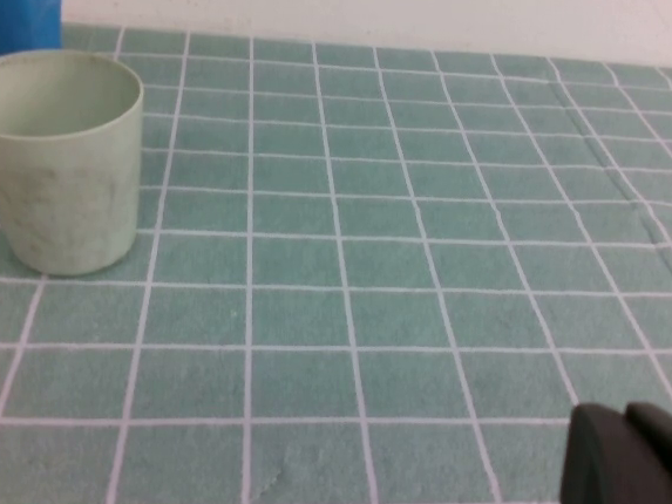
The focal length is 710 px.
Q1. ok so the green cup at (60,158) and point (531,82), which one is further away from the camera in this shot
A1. point (531,82)

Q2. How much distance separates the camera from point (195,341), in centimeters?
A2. 33.0

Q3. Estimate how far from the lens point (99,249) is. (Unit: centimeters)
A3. 34.2

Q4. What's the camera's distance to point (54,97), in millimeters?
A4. 352

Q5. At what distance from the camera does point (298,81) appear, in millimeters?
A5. 542

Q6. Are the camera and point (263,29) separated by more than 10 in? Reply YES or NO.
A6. YES

